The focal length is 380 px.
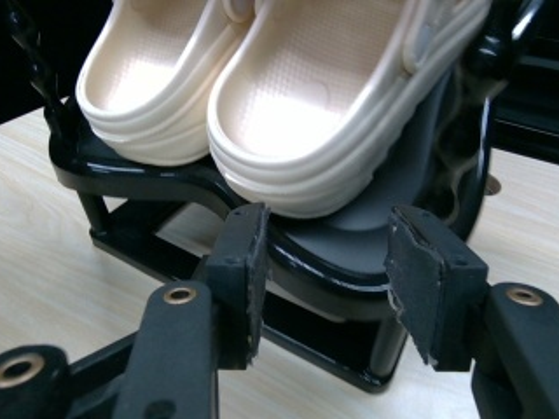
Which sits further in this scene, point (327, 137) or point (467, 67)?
point (327, 137)

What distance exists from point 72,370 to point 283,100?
16.8 cm

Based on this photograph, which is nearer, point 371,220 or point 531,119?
point 371,220

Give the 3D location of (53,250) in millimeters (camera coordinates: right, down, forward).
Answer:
(-192, 35, 329)

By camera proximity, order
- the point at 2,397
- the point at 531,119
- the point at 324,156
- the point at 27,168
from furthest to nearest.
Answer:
1. the point at 531,119
2. the point at 27,168
3. the point at 324,156
4. the point at 2,397

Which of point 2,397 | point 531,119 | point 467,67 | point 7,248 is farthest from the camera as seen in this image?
point 531,119

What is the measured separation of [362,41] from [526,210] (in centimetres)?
27.6

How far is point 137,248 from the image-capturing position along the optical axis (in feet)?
1.033

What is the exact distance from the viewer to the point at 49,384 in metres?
0.054

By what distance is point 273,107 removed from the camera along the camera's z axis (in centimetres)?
20.1

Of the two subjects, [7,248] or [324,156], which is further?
[7,248]

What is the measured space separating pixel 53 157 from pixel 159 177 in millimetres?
82

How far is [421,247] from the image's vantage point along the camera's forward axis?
0.082m

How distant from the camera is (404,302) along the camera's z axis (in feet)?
0.295

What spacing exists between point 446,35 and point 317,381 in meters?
0.213

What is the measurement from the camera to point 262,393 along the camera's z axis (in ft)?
0.778

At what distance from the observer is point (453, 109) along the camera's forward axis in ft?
0.407

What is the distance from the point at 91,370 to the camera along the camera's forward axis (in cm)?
6.3

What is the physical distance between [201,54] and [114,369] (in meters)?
0.173

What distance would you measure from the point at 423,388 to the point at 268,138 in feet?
0.608

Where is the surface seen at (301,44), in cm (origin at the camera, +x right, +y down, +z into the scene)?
(1.2, -9.2, 20.9)

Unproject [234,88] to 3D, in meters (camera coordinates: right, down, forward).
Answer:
(-0.022, -0.062, 0.193)

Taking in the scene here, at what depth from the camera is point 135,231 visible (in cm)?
32.9
